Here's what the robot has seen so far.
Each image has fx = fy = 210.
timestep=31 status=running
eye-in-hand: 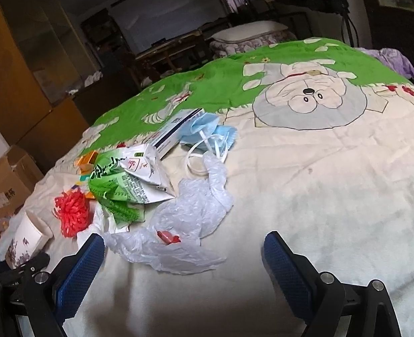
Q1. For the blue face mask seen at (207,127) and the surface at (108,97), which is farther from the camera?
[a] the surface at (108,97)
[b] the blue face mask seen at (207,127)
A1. [a]

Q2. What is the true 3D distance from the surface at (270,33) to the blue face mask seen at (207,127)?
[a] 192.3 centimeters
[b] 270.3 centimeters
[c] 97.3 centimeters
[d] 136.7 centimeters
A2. [a]

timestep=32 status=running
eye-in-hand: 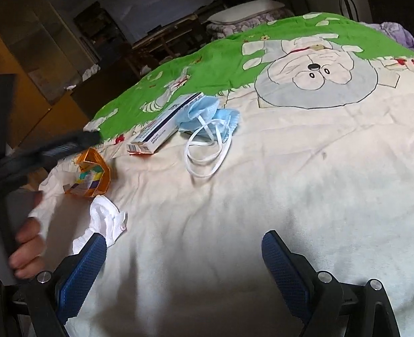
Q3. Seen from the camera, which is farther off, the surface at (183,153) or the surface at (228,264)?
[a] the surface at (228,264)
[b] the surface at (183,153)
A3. [b]

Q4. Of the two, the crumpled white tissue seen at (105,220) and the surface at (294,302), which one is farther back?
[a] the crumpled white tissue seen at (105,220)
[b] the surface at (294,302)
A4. [a]

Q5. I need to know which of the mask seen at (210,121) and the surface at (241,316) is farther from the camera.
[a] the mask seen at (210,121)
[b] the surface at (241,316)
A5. [a]

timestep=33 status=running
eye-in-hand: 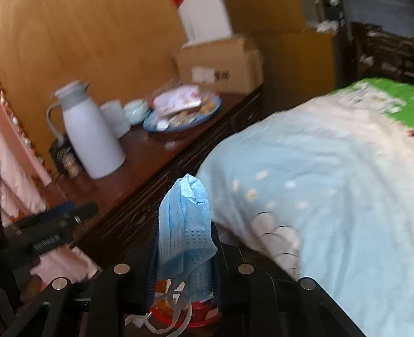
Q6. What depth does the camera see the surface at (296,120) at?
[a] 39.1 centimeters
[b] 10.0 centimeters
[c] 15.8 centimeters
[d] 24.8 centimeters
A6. [a]

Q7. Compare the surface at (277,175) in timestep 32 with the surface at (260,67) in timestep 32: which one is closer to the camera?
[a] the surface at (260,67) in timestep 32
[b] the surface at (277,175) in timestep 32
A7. [b]

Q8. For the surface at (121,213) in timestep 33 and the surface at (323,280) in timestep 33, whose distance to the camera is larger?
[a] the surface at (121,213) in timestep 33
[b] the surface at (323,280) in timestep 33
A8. [a]

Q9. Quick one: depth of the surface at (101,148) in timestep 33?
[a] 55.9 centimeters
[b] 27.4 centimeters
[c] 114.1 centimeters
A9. [a]

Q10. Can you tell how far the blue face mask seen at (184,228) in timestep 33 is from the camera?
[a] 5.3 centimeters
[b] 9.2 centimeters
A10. [b]

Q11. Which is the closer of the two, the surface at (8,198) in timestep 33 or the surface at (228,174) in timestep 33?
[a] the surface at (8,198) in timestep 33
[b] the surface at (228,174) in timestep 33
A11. [b]

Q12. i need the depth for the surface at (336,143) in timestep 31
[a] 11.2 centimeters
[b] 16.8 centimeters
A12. [b]

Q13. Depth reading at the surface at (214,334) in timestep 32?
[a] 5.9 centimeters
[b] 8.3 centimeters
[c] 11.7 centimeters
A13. [b]

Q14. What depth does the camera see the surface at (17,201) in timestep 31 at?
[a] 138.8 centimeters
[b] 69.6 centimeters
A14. [b]

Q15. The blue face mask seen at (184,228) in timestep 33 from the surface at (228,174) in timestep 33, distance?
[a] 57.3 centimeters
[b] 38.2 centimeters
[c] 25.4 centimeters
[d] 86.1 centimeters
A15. [c]

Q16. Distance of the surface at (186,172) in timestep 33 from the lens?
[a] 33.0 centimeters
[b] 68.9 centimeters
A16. [b]

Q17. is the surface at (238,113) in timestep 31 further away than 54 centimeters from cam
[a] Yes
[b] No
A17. [b]

